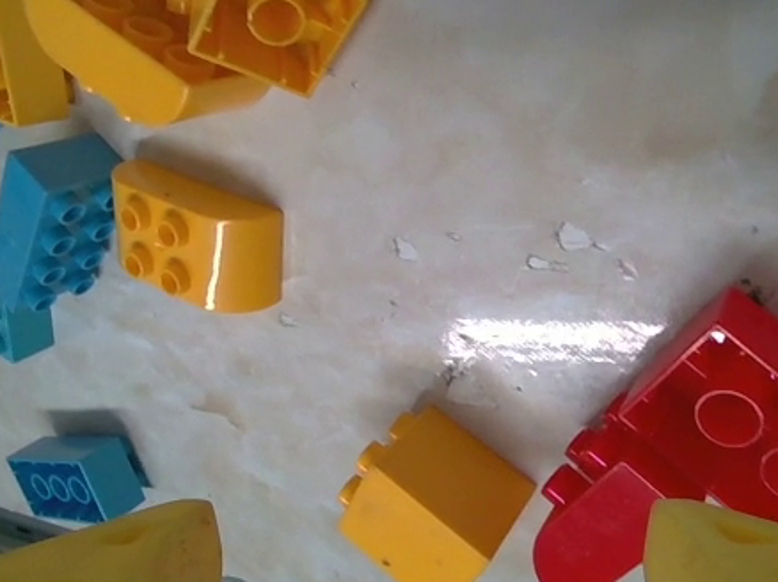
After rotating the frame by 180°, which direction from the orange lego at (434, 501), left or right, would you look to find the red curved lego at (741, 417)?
left
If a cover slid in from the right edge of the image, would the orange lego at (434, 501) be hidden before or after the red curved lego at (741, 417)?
after
